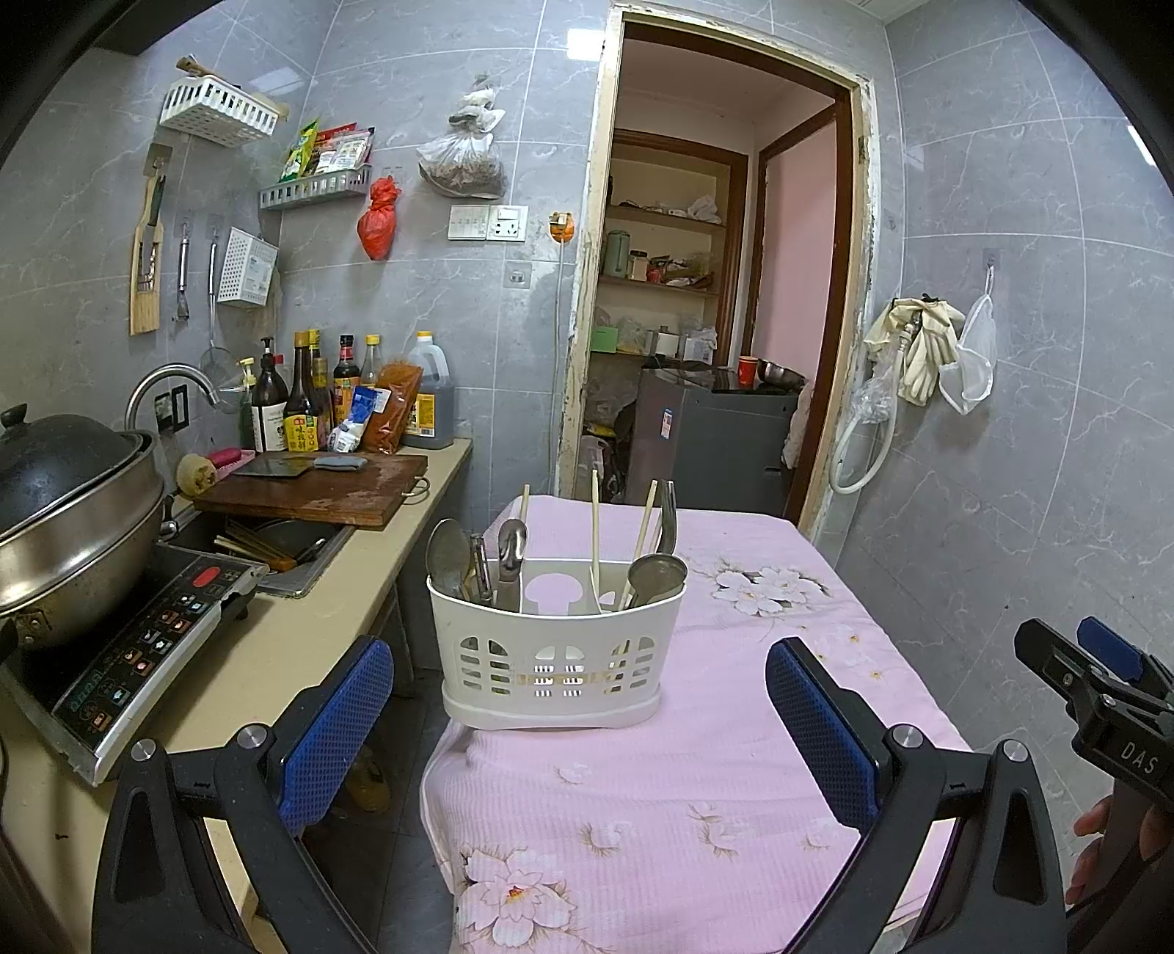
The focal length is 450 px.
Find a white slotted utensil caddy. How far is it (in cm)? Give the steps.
Location: (585, 667)
Edges: (439, 645), (670, 641)
Span in the image = √((670 - 439)² + (645 - 641)²) = 231 px
Real span ≈ 17.3 cm
Distance from the camera = focal length · real span / span in the image = 450 · 17.3 / 231 = 33.7 cm
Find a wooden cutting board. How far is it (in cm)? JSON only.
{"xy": [365, 498], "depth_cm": 61.4}
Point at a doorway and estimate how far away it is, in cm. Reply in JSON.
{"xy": [731, 316], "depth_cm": 203.8}
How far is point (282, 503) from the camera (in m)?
0.57
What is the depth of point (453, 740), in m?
0.34
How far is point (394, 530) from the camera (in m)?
0.59
